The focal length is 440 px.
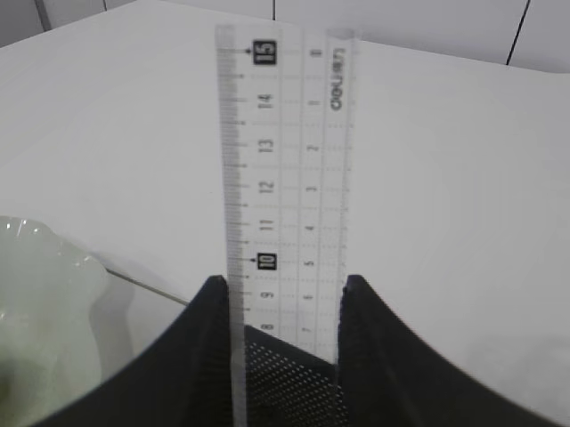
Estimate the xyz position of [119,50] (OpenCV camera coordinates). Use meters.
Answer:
(-0.255, -0.223, 0.672)

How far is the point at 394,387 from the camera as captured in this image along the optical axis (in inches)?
2.71

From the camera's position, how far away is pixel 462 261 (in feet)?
1.103

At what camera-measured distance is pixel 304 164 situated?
9.9 centimetres

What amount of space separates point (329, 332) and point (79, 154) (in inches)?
15.81

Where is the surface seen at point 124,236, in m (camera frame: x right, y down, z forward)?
(-0.131, 0.032, 0.353)

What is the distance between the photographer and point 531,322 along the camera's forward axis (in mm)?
294

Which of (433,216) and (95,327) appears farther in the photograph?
(433,216)

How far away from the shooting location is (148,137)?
1.553 feet

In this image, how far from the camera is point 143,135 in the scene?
0.475 m

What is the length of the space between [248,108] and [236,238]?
0.033 meters

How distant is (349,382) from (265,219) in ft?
0.142

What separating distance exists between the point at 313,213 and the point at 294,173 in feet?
0.037

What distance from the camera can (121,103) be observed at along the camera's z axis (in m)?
0.534

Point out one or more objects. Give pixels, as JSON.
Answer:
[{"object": "clear ruler", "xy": [283, 169]}]

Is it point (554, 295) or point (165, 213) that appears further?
point (165, 213)

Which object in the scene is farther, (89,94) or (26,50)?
(26,50)

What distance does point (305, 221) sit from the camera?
0.344 feet
